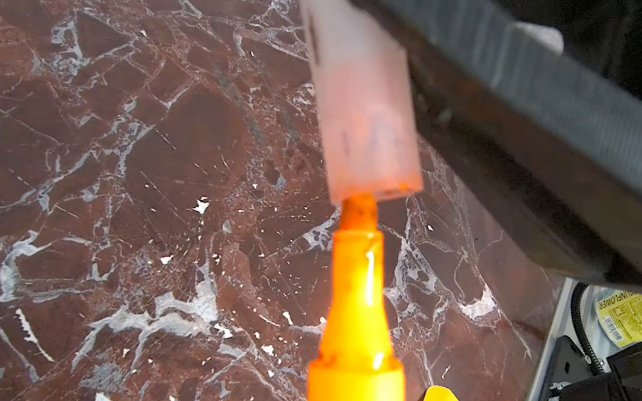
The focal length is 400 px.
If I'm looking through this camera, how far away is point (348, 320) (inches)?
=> approximately 2.4 in
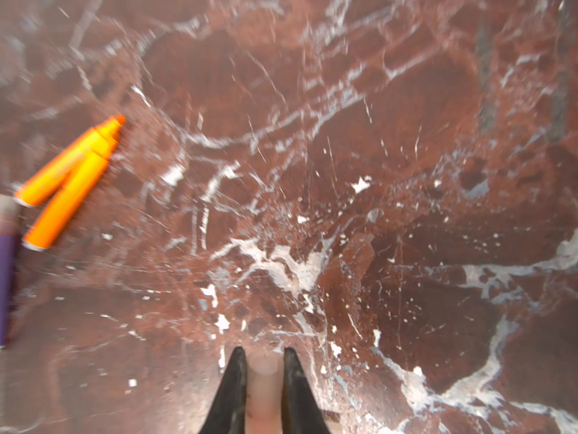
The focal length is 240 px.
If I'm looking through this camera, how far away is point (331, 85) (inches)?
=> approximately 8.3 in
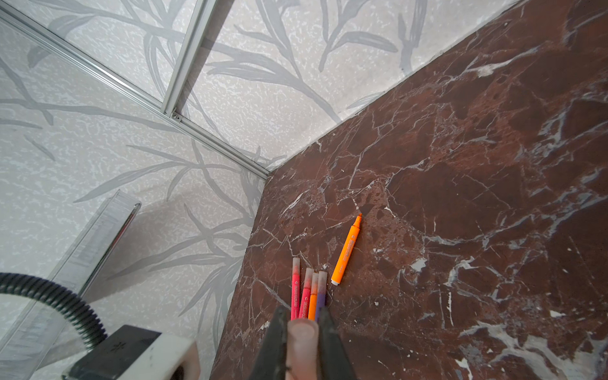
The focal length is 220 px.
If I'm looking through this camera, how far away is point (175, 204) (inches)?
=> approximately 26.5 in
